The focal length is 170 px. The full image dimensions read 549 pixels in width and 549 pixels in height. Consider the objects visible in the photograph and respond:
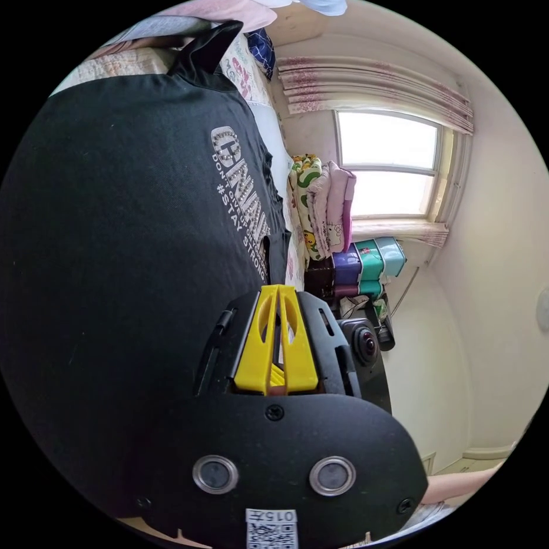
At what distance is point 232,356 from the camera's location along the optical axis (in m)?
0.068

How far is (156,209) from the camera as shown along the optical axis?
0.358 ft

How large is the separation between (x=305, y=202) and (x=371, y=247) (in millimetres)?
1319

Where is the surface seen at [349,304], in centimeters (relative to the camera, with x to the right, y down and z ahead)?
(101.1, 39.6, 207.7)

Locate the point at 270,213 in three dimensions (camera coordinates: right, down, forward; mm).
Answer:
(-13, -170, 444)

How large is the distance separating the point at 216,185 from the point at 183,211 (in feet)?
0.267

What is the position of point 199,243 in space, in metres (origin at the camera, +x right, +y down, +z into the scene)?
(-0.079, -0.033, 0.163)

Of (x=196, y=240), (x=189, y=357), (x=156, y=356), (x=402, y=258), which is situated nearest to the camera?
(x=156, y=356)

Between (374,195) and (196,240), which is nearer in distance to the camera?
(196,240)

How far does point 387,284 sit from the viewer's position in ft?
7.493

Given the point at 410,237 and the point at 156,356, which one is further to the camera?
the point at 410,237

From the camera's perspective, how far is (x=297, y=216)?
4.302ft

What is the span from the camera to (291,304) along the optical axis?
3.99 inches

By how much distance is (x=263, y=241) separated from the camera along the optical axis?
37.8 centimetres

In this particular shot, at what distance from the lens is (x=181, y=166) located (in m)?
0.132

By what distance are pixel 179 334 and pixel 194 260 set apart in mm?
72

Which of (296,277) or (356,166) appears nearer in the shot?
(296,277)

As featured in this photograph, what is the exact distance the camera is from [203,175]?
17.0cm

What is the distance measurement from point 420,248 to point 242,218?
10.359ft

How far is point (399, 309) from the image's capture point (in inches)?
85.39

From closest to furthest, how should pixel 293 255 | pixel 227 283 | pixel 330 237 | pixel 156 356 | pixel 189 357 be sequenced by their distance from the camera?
pixel 156 356 → pixel 189 357 → pixel 227 283 → pixel 293 255 → pixel 330 237

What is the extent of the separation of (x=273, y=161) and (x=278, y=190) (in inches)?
5.12

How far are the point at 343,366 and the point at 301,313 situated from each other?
3.9 centimetres
